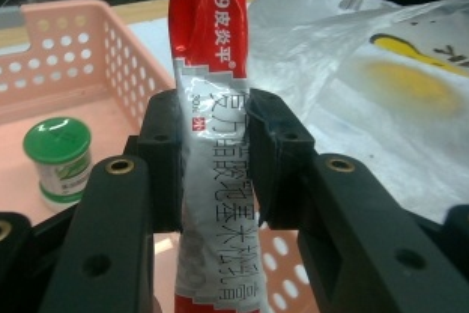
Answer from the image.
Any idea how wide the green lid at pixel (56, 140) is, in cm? 3.8 cm
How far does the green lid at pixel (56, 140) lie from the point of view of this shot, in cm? 19.8 cm
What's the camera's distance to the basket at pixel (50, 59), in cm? 28.3 cm
